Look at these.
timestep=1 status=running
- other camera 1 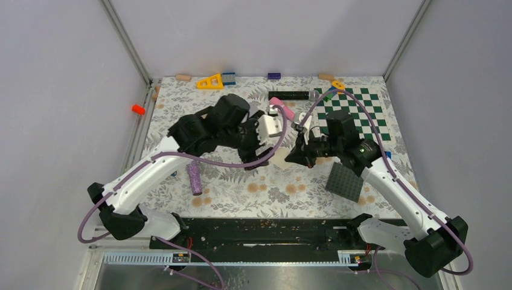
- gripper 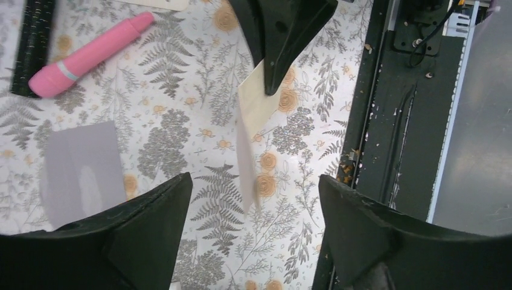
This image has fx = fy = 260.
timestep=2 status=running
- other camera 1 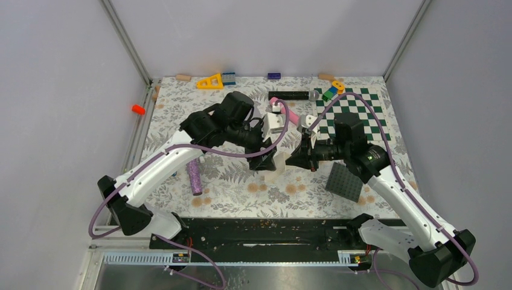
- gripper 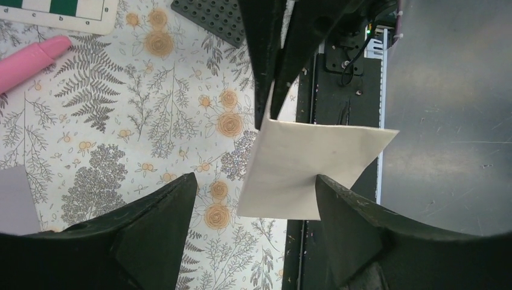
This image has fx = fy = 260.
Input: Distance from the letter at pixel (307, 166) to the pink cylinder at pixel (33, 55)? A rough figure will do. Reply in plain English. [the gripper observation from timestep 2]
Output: It comes to 429 mm.
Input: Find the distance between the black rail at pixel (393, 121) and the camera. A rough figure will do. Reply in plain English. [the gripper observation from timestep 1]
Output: 417 mm or so.
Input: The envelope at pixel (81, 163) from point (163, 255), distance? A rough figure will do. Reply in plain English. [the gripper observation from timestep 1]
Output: 455 mm
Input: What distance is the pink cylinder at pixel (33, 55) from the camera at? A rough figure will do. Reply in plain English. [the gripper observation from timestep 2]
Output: 361 mm from the camera.
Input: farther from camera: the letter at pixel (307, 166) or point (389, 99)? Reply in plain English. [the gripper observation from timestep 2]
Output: That's point (389, 99).
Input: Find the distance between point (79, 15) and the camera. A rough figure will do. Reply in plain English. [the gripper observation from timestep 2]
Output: Looks like 398 mm.
